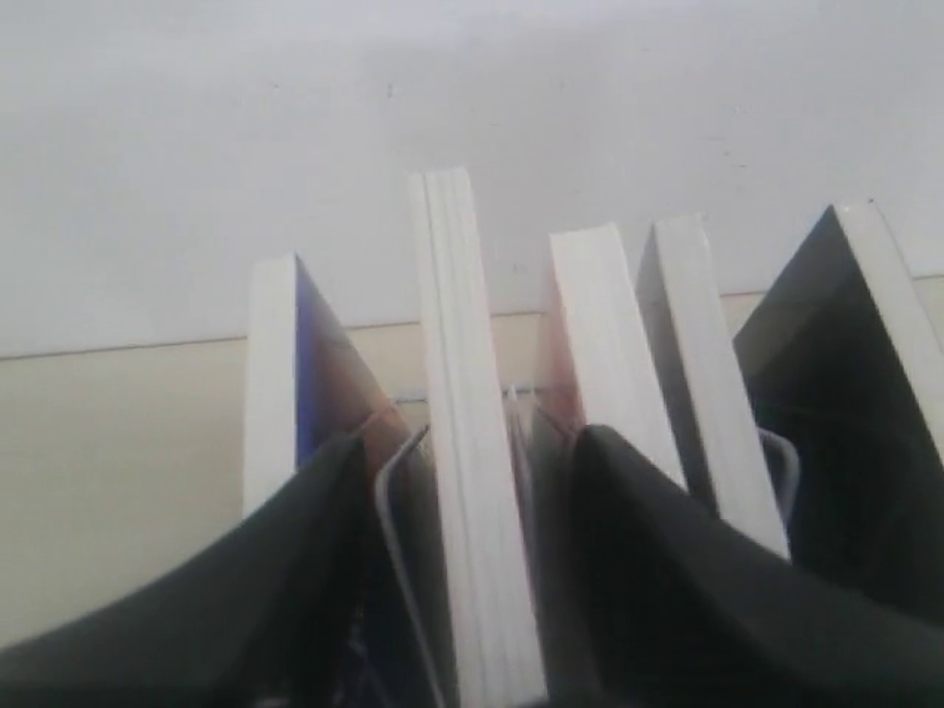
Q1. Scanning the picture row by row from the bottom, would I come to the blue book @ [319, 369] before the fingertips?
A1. no

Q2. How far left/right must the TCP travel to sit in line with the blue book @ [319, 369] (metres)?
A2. left 0.040

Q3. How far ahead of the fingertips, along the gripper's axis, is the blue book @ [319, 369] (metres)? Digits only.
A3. 0.068

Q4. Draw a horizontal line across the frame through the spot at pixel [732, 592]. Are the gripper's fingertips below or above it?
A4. above

